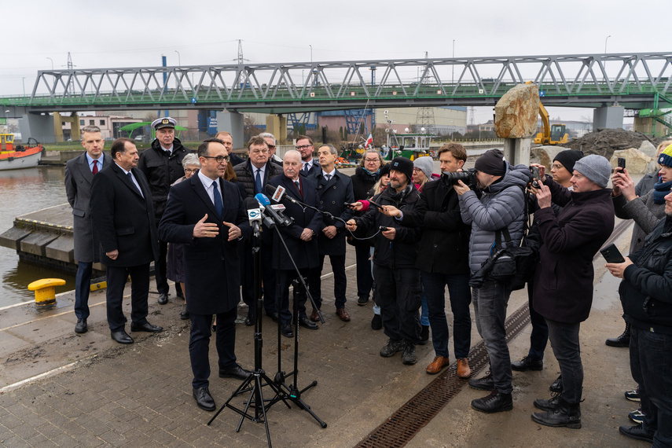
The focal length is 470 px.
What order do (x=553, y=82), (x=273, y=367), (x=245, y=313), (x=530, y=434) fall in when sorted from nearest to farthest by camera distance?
(x=530, y=434) < (x=273, y=367) < (x=245, y=313) < (x=553, y=82)

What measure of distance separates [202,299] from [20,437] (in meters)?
1.55

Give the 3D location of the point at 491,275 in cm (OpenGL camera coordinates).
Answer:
(122, -40, -363)

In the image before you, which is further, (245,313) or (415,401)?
(245,313)

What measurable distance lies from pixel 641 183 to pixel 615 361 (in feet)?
6.74

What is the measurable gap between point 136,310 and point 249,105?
46.6 meters

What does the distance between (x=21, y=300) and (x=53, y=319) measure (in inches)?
151

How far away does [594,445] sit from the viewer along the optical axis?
327cm

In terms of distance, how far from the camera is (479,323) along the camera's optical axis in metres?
3.88

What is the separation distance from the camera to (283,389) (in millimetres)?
3969

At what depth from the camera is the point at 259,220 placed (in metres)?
3.27

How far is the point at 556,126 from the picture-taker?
2133 inches

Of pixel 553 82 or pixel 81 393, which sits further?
pixel 553 82

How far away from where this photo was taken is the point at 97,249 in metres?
5.36

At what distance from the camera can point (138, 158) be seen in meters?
6.03

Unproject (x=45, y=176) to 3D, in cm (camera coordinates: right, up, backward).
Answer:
(-2366, 388, -3794)

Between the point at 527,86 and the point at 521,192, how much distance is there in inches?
504

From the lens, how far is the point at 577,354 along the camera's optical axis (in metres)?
3.46

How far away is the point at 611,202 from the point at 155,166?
5147mm

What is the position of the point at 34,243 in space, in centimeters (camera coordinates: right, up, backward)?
(-672, -43, -1035)

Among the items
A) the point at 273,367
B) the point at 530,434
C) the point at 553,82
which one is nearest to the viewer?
the point at 530,434

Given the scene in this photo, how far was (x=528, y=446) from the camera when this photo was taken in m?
3.28

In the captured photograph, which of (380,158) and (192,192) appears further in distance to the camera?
(380,158)
